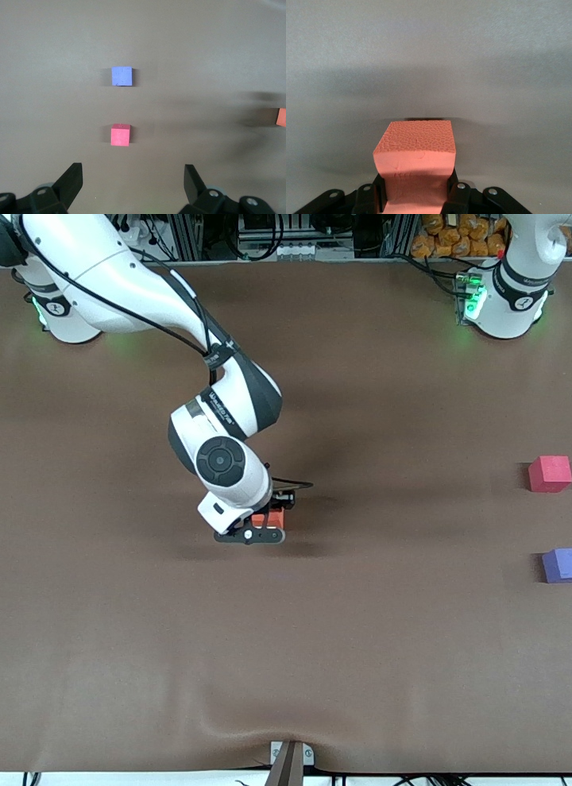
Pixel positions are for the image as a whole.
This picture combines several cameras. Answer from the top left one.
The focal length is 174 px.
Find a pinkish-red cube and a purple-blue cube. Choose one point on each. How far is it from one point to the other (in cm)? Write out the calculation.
Pinkish-red cube: at (120, 135), depth ~ 57.1 cm
Purple-blue cube: at (122, 76), depth ~ 53.9 cm
Offset in the image plane ~ 19.0 cm
Depth offset = 57.1 - 53.9 = 3.2 cm
Straight-line distance = sqrt(offset in the image plane**2 + depth offset**2) = sqrt(19.0**2 + 3.2**2) = 19.3 cm
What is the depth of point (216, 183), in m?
0.68
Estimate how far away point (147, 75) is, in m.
0.60
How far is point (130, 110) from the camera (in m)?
0.62
